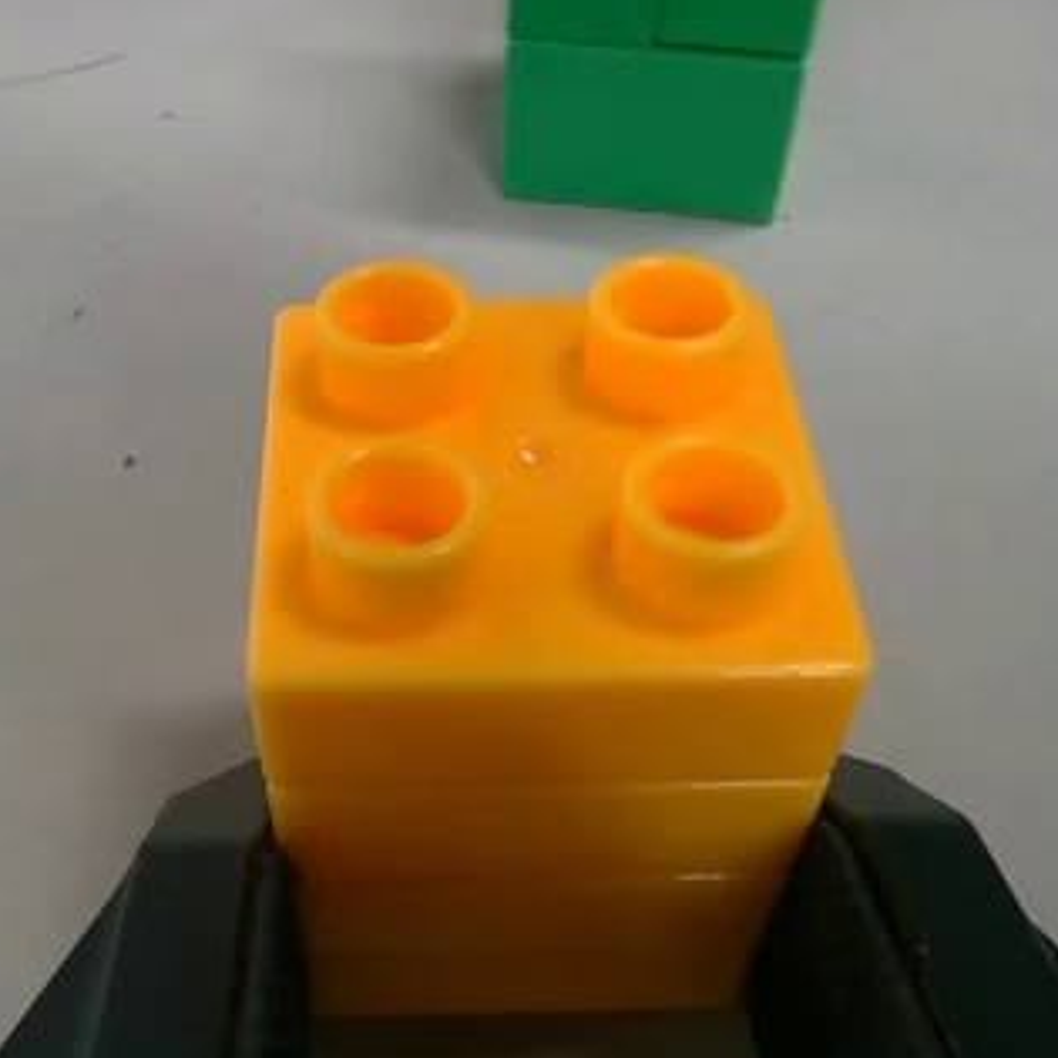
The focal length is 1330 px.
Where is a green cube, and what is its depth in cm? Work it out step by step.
Position in the image: (633, 129)
Endpoints: (510, 120), (788, 140)
Size in the image = √((788 - 510)² + (140 - 120)²) = 279 px
Actual size ≈ 3.0 cm
Depth = focal length × actual size / size in the image = 1330 × 3.0 / 279 = 14.3 cm
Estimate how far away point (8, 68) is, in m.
0.176
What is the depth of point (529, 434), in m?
0.083
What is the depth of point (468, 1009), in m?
0.093
